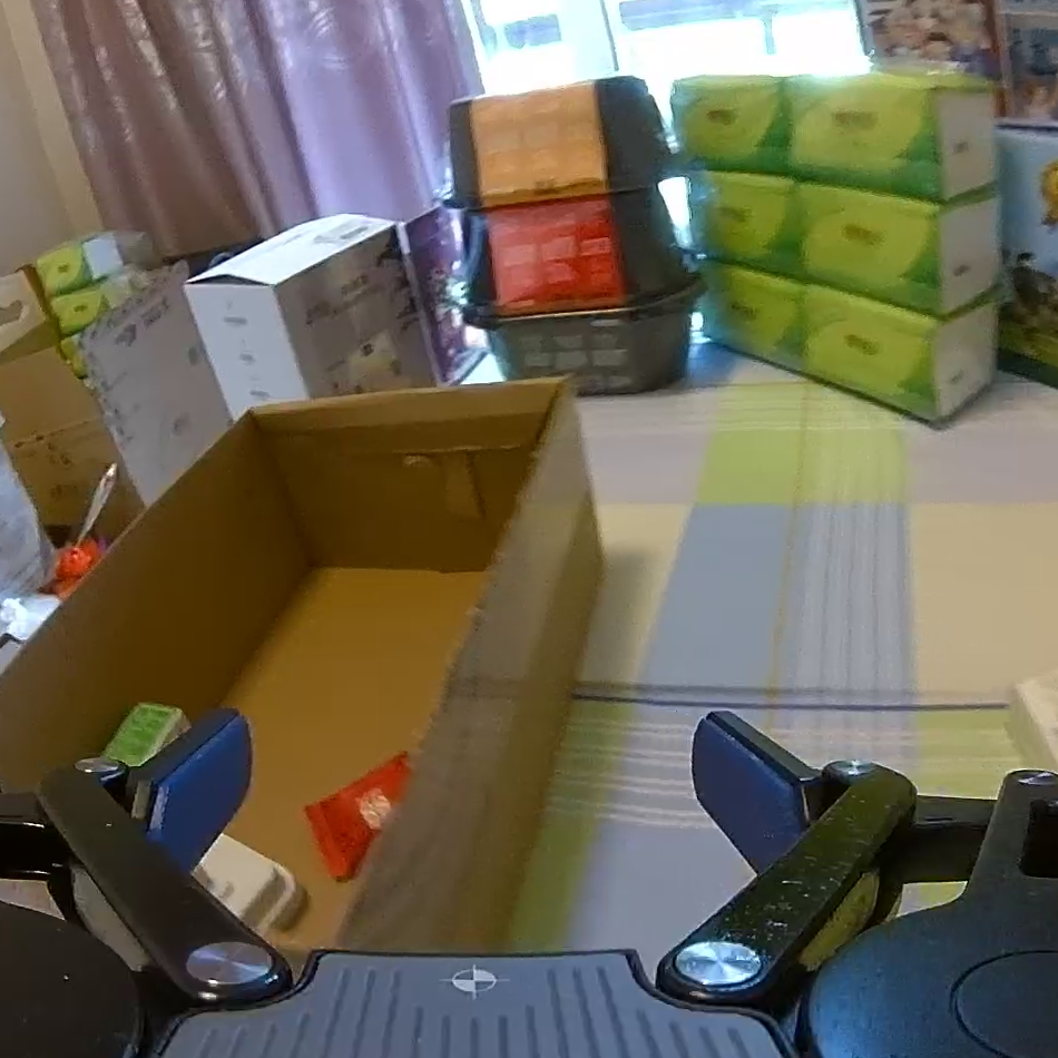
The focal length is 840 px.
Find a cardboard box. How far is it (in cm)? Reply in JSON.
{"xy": [310, 313], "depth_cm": 59.5}
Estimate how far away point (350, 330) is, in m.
0.63
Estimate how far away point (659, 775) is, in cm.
37.3
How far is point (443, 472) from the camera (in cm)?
49.5
